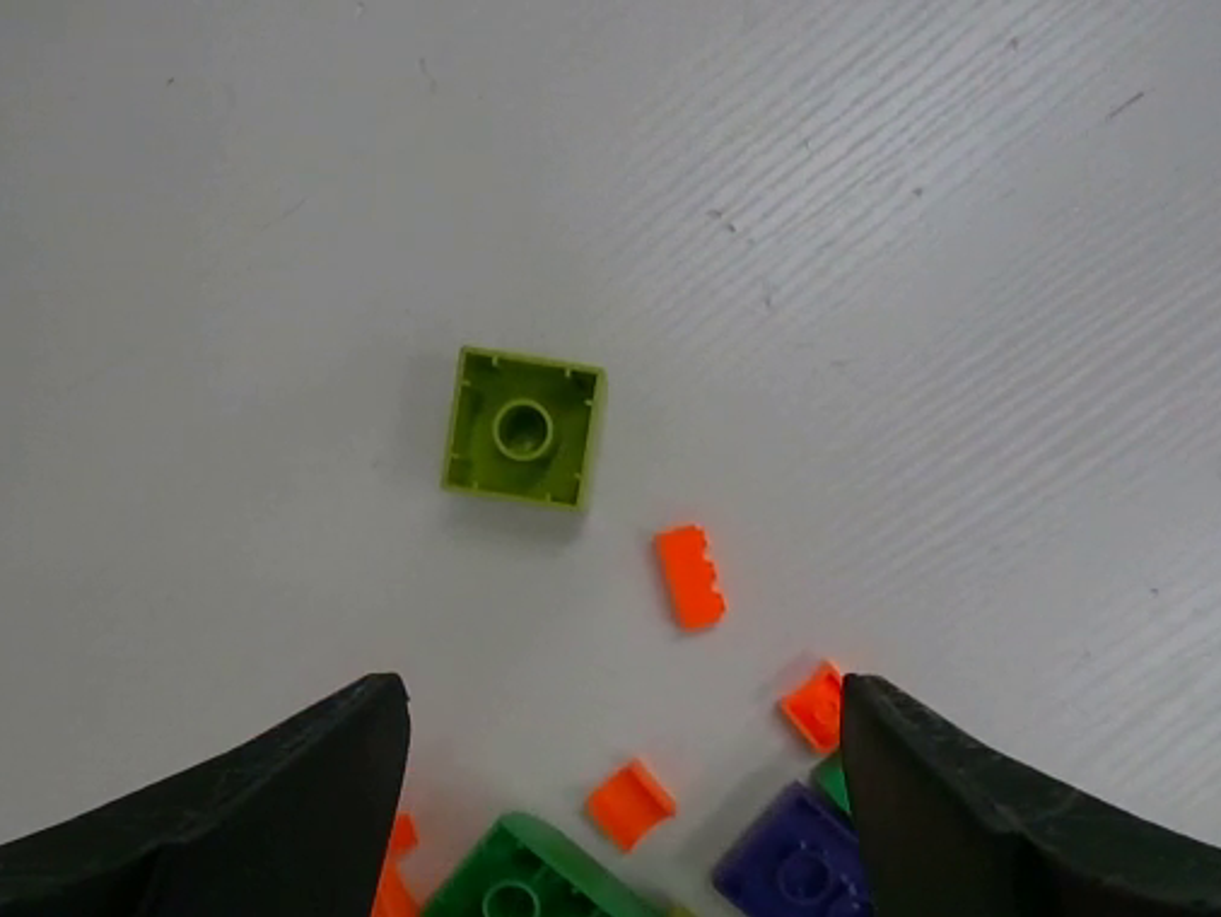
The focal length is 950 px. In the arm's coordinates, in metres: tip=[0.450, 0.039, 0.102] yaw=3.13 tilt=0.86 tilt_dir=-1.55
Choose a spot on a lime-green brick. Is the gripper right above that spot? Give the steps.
Lime-green brick: pixel (527, 421)
Spot straight below the gripper: (644, 645)
Offset right in the picture ≈ -0.026 m
Offset up in the picture ≈ 0.054 m
Picture right, in the arm's axes = (cos(yaw), sin(yaw)) = (cos(3.13), sin(3.13)) = (-1.000, 0.012)
Picture up, in the arm's axes = (-sin(yaw), cos(yaw)) = (-0.012, -1.000)
Move = offset right × picture right + offset up × picture up = -0.026 × (-1.000, 0.012) + 0.054 × (-0.012, -1.000) = (0.025, -0.054) m
Goal = tip + move = (0.450, 0.039) + (0.025, -0.054) = (0.475, -0.015) m
Distance to move = √(0.025² + (-0.054)²) = 0.060 m
Lined up (within 0.02 m)? 0.060 ≥ 0.02, so no
